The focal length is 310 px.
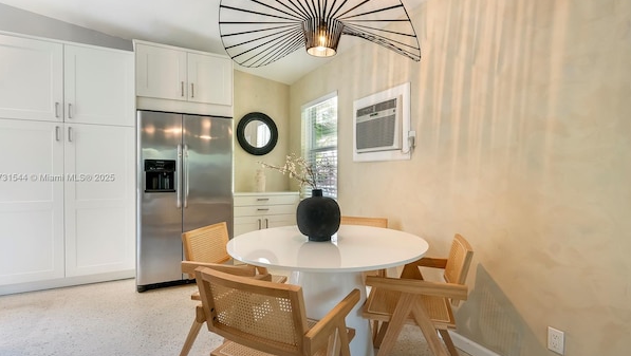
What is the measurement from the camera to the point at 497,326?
5.91ft

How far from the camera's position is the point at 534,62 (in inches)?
63.6

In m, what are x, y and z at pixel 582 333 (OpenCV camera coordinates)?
(1.24, 0.72, 1.45)

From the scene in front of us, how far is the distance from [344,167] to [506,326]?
1906 mm

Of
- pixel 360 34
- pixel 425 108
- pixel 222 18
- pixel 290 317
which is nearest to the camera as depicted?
pixel 290 317

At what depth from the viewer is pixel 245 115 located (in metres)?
4.05

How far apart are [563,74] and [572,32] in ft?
0.63

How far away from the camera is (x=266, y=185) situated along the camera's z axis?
166 inches

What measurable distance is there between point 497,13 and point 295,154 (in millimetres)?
2752

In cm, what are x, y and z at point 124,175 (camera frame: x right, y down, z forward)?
(-192, -2, 316)

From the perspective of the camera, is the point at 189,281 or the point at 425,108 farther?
the point at 189,281

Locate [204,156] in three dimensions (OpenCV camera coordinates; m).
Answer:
(-1.11, -0.21, 3.16)

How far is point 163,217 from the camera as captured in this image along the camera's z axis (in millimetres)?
3008

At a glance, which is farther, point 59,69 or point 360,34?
point 59,69

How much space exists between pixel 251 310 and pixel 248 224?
102 inches

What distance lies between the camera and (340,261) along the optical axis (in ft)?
4.42

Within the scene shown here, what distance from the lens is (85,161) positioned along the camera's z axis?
301 cm

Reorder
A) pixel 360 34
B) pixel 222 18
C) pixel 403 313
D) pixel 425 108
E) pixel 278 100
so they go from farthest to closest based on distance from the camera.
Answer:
pixel 278 100 > pixel 222 18 > pixel 425 108 > pixel 360 34 > pixel 403 313

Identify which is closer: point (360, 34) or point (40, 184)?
point (360, 34)

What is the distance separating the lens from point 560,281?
1521mm

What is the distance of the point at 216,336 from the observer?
2.15 meters

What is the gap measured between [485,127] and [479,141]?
0.09 m

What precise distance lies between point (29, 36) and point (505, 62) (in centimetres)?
380
